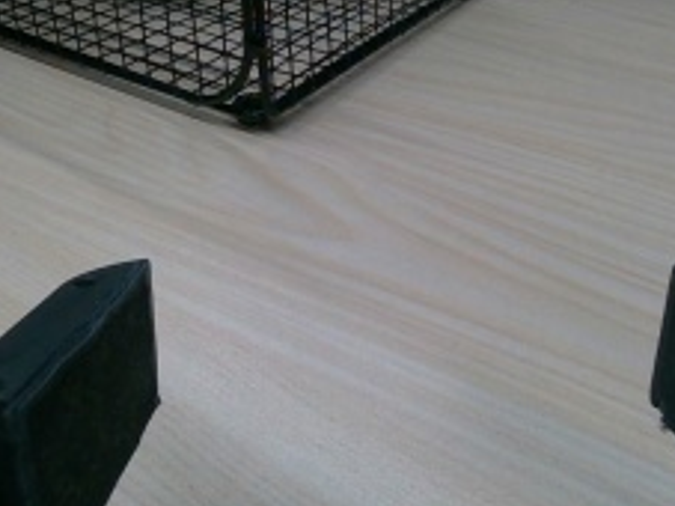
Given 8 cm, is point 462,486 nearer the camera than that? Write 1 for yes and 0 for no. 0
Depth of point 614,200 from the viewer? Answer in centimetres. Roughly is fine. 22 cm.
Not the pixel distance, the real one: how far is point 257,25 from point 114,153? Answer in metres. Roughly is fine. 0.07 m.
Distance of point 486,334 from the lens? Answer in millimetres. 169 mm.
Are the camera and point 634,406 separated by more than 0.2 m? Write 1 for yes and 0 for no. 0
